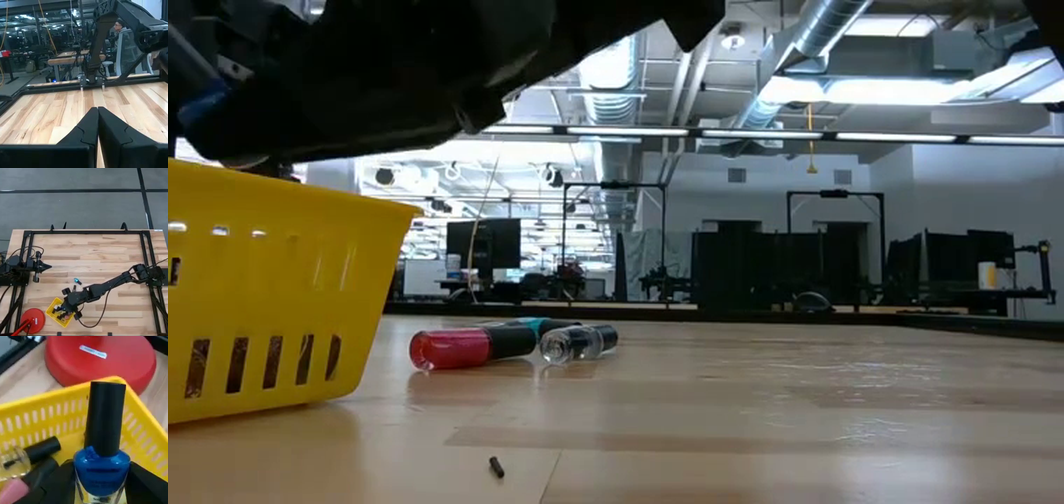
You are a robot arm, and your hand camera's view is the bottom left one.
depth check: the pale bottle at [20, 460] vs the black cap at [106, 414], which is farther The pale bottle
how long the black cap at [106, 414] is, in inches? 1.3in
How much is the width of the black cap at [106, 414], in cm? 1.6cm
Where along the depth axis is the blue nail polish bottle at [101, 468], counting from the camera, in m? 0.090m
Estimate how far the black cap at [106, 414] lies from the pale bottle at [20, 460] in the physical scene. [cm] 10.7cm
